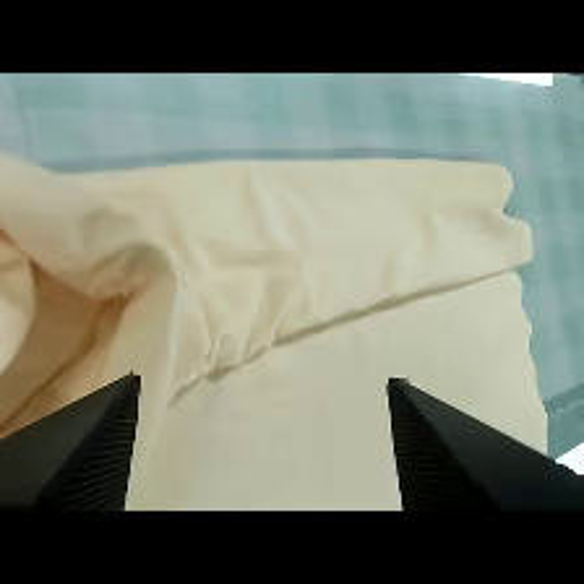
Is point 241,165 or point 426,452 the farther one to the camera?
point 241,165

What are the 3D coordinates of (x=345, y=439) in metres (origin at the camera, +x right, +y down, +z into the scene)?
(0.050, 0.094, 0.427)

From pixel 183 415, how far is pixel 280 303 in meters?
0.096

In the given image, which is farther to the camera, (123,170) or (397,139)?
(397,139)

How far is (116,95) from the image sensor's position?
13.91 inches

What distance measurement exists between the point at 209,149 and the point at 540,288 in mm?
389

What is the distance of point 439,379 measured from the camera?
1.647 feet

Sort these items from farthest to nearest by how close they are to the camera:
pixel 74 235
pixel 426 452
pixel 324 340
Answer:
pixel 324 340
pixel 74 235
pixel 426 452

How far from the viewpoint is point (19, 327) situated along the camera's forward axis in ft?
0.953

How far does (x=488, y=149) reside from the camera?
1.950ft

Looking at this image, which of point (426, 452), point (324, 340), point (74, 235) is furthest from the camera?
point (324, 340)

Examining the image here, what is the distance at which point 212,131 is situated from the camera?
393mm

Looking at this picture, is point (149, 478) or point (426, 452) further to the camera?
point (149, 478)

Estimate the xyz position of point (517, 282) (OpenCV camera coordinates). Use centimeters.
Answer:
(23.3, -1.8, 59.4)

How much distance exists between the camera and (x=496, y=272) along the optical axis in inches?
22.51

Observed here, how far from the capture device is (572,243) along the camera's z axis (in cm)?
67.4

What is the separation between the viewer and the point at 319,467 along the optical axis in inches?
16.03

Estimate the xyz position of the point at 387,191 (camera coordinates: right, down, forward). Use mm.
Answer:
(90, -87, 492)

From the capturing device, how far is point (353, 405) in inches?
17.17

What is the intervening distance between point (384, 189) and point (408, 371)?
0.470 feet

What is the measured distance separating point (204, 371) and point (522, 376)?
0.352 meters

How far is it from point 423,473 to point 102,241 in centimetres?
23.6

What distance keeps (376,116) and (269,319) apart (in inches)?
8.23
